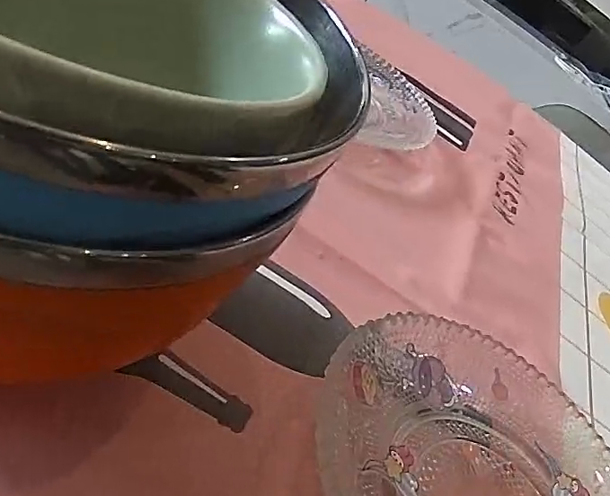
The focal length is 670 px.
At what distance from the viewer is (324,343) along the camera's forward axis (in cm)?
21.7

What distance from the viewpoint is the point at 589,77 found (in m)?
1.75

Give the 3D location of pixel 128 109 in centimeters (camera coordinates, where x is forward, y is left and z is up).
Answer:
(8.6, 2.3, 1.9)

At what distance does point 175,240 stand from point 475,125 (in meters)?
0.41

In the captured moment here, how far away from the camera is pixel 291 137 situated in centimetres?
10.9

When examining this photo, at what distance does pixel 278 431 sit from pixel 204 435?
0.02 m

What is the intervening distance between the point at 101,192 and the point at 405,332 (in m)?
0.13

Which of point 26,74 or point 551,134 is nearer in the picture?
point 26,74

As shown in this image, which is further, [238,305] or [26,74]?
[238,305]

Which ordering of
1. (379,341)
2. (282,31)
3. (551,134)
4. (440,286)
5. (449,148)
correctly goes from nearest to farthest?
1. (282,31)
2. (379,341)
3. (440,286)
4. (449,148)
5. (551,134)

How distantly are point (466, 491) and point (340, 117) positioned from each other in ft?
0.38

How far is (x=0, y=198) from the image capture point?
87 mm

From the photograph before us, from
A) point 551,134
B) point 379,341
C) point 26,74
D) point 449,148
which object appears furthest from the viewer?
point 551,134

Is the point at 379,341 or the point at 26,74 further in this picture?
the point at 379,341

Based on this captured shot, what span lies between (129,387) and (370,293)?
11.0 centimetres

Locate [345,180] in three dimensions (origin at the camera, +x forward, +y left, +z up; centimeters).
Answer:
(30.8, -1.8, 3.1)

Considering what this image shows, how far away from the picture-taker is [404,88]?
0.42 m

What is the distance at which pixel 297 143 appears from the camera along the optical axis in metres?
0.11

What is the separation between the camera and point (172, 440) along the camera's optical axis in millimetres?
162

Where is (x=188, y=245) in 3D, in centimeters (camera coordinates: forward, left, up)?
(10.9, 1.9, 0.1)

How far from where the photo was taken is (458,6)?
1596 millimetres

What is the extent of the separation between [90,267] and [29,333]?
0.02 m

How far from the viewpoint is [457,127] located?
0.45 metres
